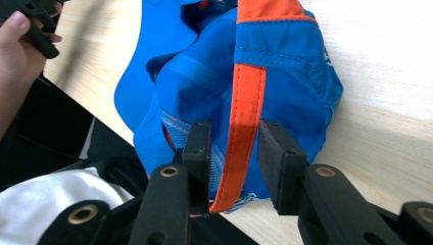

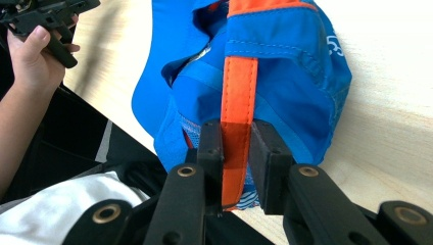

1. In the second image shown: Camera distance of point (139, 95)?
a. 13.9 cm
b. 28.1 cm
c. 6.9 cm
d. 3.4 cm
b
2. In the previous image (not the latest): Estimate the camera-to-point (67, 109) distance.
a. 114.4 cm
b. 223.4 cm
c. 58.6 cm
a
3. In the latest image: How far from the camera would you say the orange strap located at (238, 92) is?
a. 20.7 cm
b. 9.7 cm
b
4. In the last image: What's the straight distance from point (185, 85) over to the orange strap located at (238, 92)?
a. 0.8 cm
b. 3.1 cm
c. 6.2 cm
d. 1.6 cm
c
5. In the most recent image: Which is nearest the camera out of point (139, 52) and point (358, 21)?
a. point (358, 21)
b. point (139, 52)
a
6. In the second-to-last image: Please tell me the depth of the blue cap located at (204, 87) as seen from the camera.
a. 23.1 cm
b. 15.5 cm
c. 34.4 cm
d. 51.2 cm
b
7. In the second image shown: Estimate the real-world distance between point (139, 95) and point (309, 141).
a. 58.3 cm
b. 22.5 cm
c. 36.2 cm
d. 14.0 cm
b
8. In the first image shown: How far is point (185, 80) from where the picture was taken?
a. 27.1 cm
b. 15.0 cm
b
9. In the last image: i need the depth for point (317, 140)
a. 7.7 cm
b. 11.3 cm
b
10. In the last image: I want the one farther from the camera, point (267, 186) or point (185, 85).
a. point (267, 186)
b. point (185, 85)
b
